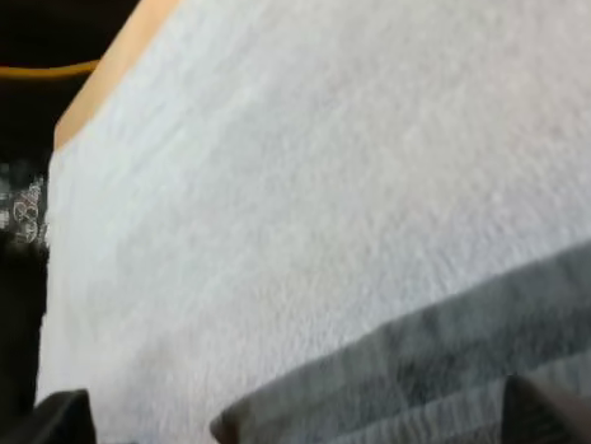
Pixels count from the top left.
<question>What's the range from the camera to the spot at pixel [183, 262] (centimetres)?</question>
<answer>That's 47.7 cm.</answer>
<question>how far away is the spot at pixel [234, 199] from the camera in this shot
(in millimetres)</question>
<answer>Estimated at 432 mm.</answer>
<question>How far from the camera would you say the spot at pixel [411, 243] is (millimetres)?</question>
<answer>299 mm, roughly.</answer>
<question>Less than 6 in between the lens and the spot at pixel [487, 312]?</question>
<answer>no</answer>
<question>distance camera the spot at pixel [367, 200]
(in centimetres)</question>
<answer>Estimated at 32.7 cm.</answer>
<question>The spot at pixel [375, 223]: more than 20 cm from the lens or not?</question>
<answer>yes</answer>
